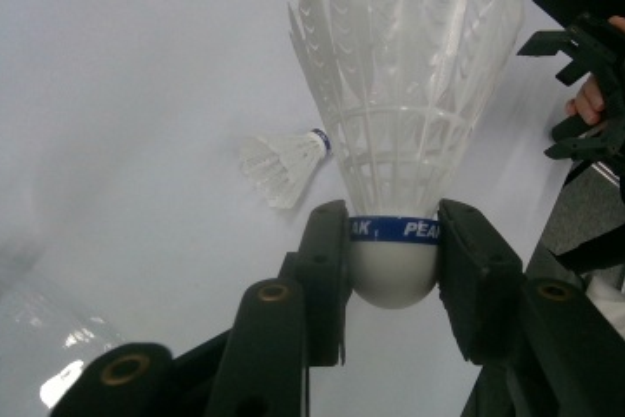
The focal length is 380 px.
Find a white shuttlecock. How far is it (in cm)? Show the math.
Pixel: (280, 158)
Edges: (282, 136), (291, 207)
Span in pixels = sqrt((291 - 282)**2 + (207 - 136)**2) = 72 px
True span ~ 5.8 cm
Depth = focal length * true span / span in pixels = 380 * 5.8 / 72 = 30.6 cm
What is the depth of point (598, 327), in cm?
6.1
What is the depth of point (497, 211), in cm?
38.2
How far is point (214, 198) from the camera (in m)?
0.302
